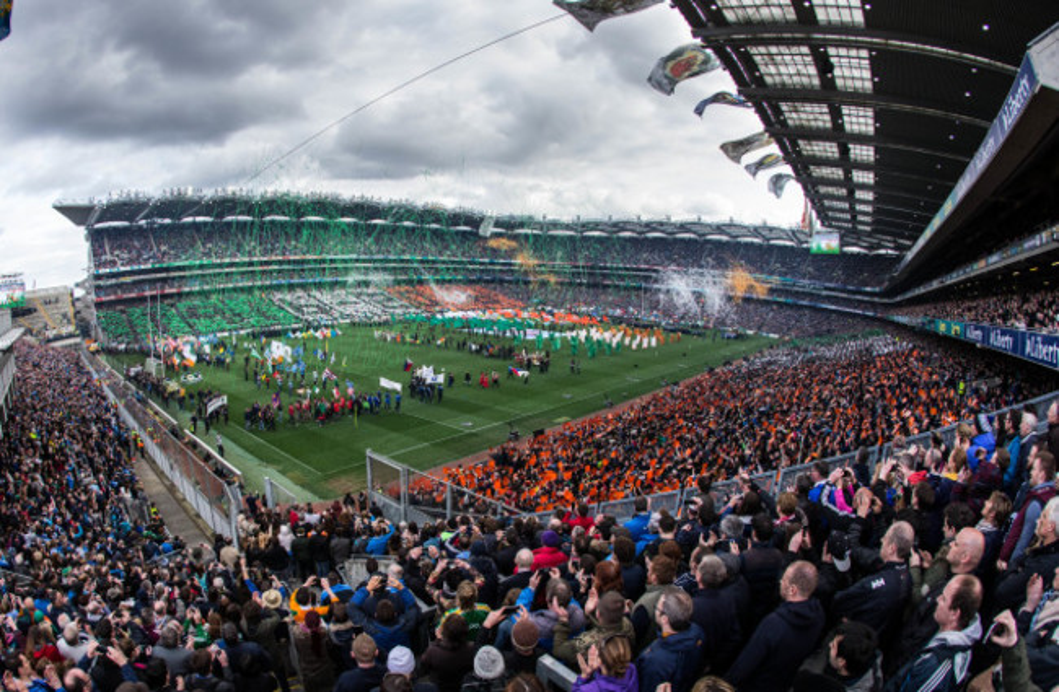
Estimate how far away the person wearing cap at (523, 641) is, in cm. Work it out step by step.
Endpoints: (523, 614), (532, 674)
Actual size: about 38.6 cm
Size in pixels = sqrt((532 - 523)^2 + (674 - 614)^2) = 61 px
Focal length: about 640 px
Depth = focal length * actual size / size in pixels = 640 * 38.6 / 61 = 405.0 cm
